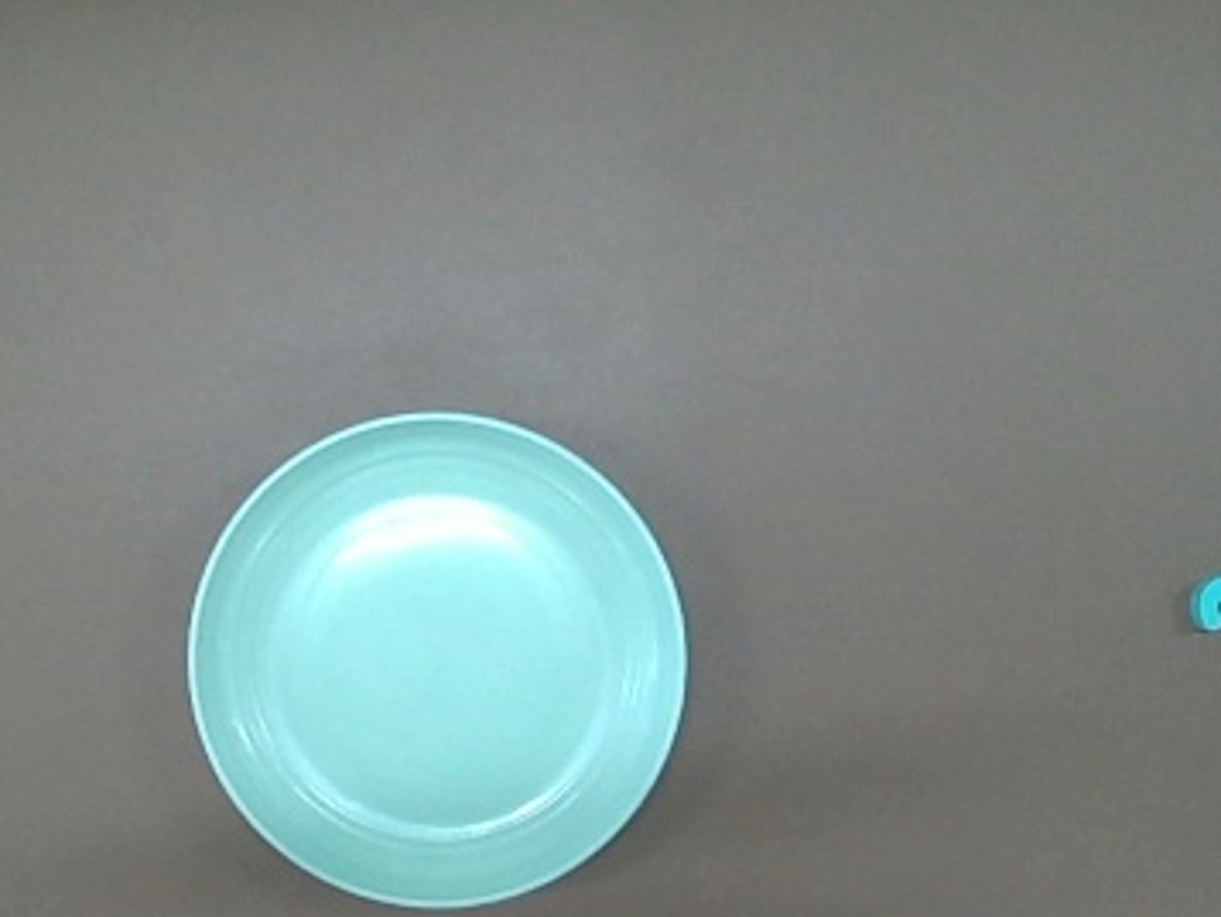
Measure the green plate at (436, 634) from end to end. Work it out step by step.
Physical size ≈ 19.8 cm
Edge pixels: (189, 660), (685, 660)
Size in pixels = 685 − 189 = 496 px
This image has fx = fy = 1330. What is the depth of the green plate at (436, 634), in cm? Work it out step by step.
Distance from the camera = focal length × physical size ÷ size in pixels = 1330 × 19.8 ÷ 496 = 53.1 cm
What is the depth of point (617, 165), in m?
0.538
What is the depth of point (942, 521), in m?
0.542
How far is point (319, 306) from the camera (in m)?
0.547
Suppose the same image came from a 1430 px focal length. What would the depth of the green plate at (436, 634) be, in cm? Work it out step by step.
Distance from the camera = focal length × physical size ÷ size in pixels = 1430 × 19.8 ÷ 496 = 57.1 cm
